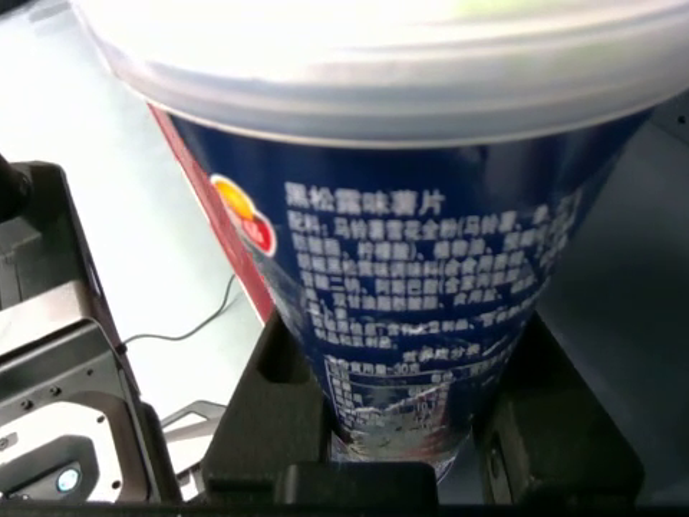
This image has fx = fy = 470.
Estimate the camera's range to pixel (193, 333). ~115.5 cm.
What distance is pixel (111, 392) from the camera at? ~43.4 cm.
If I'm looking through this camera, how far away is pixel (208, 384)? ~109.8 cm.
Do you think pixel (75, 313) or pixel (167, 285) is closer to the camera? Pixel (75, 313).
